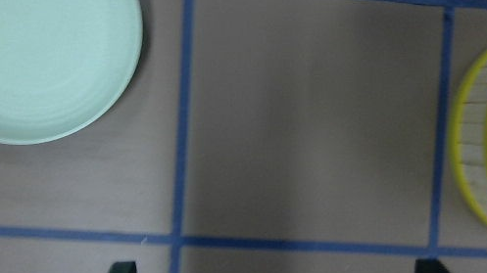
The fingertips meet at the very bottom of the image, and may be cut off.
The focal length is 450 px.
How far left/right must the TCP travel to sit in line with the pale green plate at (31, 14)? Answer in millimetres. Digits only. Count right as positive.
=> -195
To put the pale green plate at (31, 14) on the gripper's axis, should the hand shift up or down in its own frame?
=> up
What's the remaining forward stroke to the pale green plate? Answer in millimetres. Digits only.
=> 254
